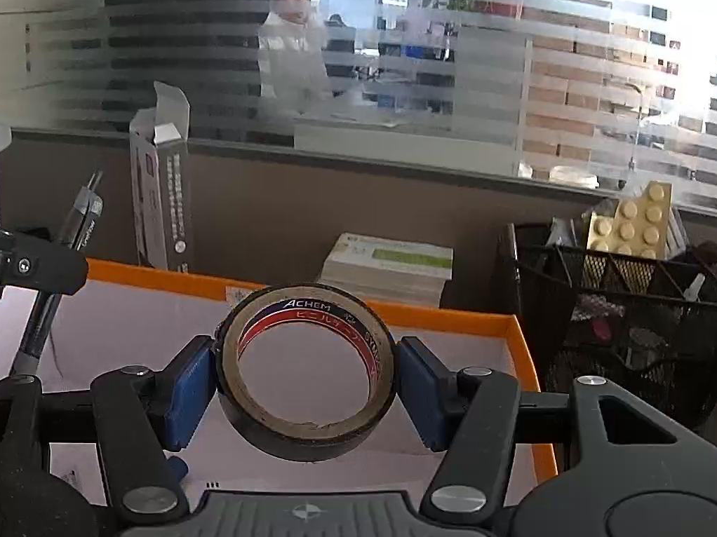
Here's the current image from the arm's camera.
[request] Can I get the width of the black tape roll at 323,306 in centimeters? Round it.
[reply] ~4 cm.
[request] When you look at this picture and think about how far things are from the camera, which would you say is nearer, the black tape roll at 323,306 or the orange-rimmed white box at 132,315?
[reply] The black tape roll.
